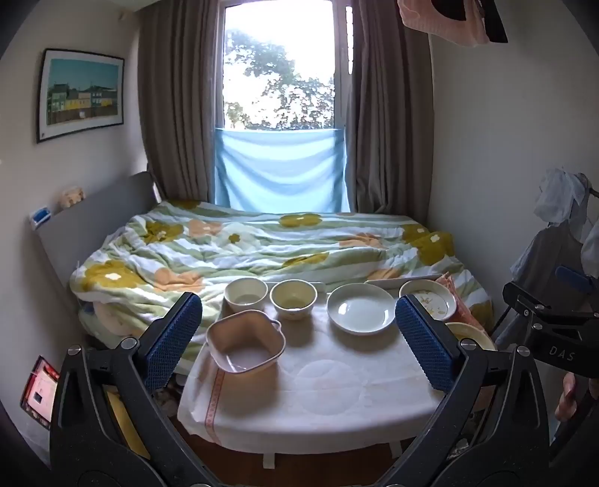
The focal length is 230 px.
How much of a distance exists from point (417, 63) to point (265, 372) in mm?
2008

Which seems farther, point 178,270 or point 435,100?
point 435,100

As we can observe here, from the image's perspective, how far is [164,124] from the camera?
141.3cm

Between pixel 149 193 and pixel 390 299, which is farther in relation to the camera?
pixel 149 193

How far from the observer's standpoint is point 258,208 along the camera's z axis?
71.85 inches

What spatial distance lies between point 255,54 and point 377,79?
991 millimetres

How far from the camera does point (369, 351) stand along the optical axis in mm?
484

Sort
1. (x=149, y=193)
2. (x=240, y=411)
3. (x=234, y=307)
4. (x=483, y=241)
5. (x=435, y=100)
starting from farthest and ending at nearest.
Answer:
(x=149, y=193), (x=435, y=100), (x=483, y=241), (x=234, y=307), (x=240, y=411)

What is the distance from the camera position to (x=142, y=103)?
1.32 m

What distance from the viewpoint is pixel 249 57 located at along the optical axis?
4.781ft

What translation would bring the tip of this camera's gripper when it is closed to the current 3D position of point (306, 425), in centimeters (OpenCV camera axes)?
(1.5, 33.5, 19.1)

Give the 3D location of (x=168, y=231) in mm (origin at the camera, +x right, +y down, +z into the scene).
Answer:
(-822, 4, 1301)

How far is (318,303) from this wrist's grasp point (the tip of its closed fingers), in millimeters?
552

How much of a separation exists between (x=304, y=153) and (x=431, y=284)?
1.36 metres

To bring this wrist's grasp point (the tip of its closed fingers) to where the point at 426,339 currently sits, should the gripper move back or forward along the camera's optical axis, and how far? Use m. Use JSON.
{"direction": "back", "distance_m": 0.051}

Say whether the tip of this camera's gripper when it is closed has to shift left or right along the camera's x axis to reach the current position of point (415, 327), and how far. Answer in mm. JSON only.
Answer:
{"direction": "right", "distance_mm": 54}

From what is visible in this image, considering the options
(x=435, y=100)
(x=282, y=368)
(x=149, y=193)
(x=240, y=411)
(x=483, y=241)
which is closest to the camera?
(x=240, y=411)

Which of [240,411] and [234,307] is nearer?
[240,411]

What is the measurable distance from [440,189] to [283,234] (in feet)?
3.76

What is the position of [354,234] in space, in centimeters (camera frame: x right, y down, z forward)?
(35.2, 2.5, 141.9)

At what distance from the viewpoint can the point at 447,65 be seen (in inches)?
41.81

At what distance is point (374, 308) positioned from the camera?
0.62m

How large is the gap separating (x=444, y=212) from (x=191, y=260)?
5.292 ft

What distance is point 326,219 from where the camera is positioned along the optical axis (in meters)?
1.60

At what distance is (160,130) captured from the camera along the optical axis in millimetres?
1424

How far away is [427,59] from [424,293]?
5.724ft

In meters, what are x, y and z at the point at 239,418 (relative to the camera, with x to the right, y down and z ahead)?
(-0.117, 0.374, 0.335)
